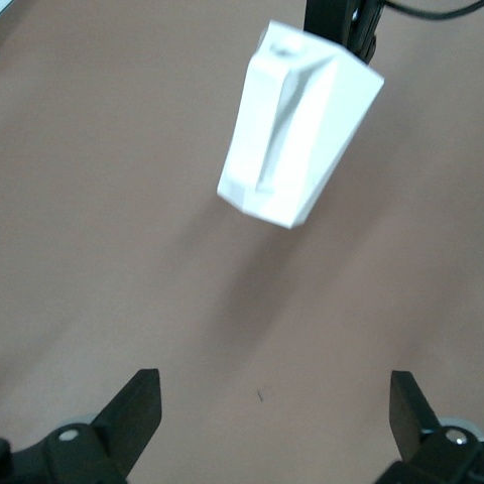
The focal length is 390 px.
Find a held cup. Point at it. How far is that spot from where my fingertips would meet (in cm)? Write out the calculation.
Where the fingertips would meet: at (275, 394), depth ≈ 16.4 cm
Held cup: at (298, 122), depth ≈ 30.6 cm
Ahead = object depth - fingertip depth = 30.6 - 16.4 = 14.2 cm
Right of the fingertips ≈ 1.0 cm
Down from the fingertips ≈ -15.9 cm
Straight-line distance = sqrt(ahead^2 + right^2 + down^2) = sqrt(14.2^2 + 1.0^2 + (-15.9)^2) = 21.3 cm
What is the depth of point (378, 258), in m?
0.657
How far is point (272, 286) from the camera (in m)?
0.632
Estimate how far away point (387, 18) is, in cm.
67.7
